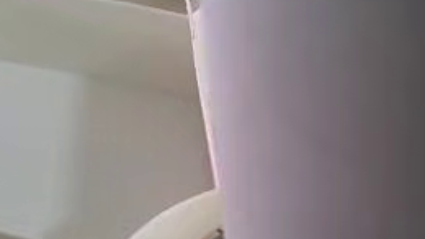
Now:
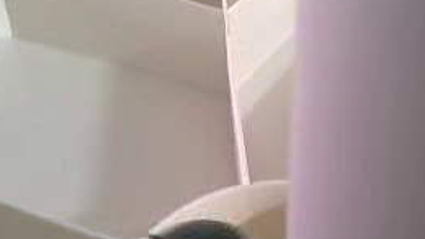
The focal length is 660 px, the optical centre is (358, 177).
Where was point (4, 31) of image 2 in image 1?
out of view
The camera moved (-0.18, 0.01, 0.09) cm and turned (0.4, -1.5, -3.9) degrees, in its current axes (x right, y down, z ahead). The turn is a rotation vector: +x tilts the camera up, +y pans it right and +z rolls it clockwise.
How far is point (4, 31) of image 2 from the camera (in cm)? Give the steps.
Same point in image 1: out of view, so can't triangulate
Depth ≈ 23.7 cm
